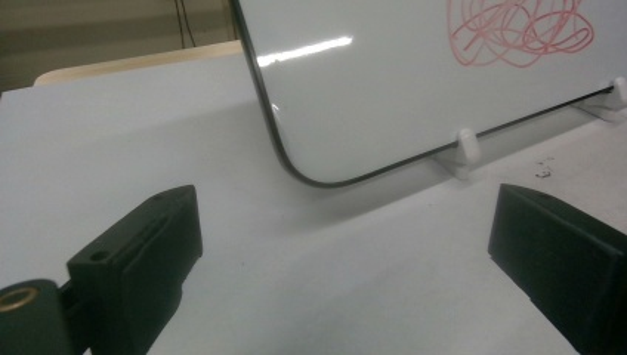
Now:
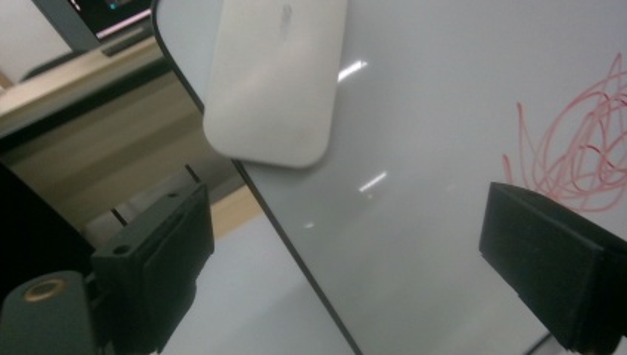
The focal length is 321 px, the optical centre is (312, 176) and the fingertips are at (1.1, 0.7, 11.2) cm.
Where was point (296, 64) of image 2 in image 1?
out of view
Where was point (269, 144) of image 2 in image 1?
out of view
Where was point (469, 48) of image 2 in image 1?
out of view
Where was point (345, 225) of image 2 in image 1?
out of view
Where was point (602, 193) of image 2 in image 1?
[522, 52]
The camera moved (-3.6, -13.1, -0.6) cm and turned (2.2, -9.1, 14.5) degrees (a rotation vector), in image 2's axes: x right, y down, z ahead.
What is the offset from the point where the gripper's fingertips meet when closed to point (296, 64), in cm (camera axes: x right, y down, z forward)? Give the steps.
Same point in image 1: out of view, so can't triangulate
Depth by eye ≈ 18.7 cm
Right of the camera = (x - centre x) * depth / focal length = (296 - 312) * 18.7 / 321 = -0.9 cm
Down from the camera = (y - centre y) * depth / focal length = (64 - 176) * 18.7 / 321 = -6.5 cm
From the fingertips = (right, down, depth) - fingertips = (-0.9, -6.5, 18.7) - (1.1, 0.7, 11.2) = (-2.0, -7.2, 7.5) cm
Between the fingers? no
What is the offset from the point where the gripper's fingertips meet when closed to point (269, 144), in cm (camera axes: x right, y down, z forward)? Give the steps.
Same point in image 1: out of view, so can't triangulate
Depth by eye ≈ 17.9 cm
Right of the camera = (x - centre x) * depth / focal length = (269 - 312) * 17.9 / 321 = -2.4 cm
Down from the camera = (y - centre y) * depth / focal length = (144 - 176) * 17.9 / 321 = -1.8 cm
From the fingertips = (right, down, depth) - fingertips = (-2.4, -1.8, 17.9) - (1.1, 0.7, 11.2) = (-3.5, -2.5, 6.7) cm
Between the fingers? no
